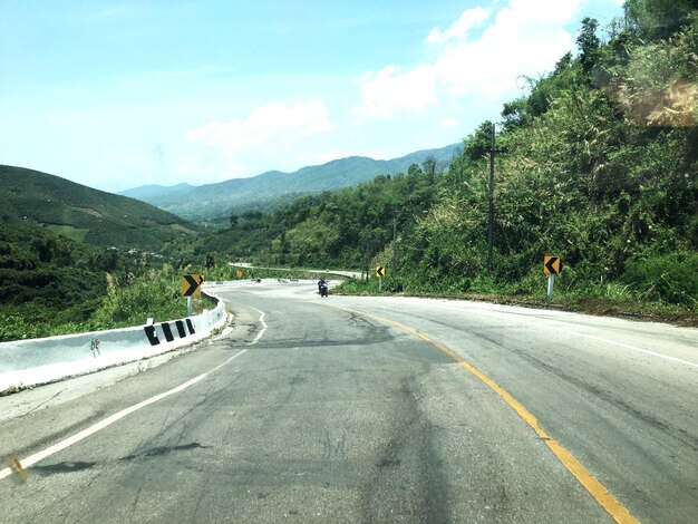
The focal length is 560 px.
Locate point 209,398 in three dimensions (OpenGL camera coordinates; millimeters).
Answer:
(-1899, -1853, -7594)

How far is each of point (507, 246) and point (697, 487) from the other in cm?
3395

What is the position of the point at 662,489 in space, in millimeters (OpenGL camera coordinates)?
(2397, -1741, -4273)

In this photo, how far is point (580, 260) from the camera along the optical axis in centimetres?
3031

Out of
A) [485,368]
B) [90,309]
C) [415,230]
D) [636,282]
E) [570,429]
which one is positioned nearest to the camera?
[570,429]

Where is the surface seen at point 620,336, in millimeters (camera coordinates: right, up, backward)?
(6375, -1741, -13141)

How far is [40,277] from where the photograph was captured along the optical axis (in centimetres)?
6097

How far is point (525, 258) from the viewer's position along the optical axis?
3428cm

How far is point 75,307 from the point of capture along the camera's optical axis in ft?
149

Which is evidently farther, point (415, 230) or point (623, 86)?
point (415, 230)

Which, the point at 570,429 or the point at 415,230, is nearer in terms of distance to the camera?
the point at 570,429

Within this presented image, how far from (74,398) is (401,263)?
57418 millimetres

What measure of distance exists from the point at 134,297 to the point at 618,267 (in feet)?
77.8

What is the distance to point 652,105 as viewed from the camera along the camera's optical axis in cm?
2983

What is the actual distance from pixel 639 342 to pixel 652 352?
4.85 feet

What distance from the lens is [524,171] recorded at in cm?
3784

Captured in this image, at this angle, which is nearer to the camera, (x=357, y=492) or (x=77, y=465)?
(x=357, y=492)

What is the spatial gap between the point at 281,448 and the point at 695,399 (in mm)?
5174

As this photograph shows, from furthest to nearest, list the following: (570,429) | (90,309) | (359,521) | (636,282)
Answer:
(90,309)
(636,282)
(570,429)
(359,521)

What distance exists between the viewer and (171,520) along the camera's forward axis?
395cm

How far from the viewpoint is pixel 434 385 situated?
806 centimetres

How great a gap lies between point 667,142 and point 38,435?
102ft

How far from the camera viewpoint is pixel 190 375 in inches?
384
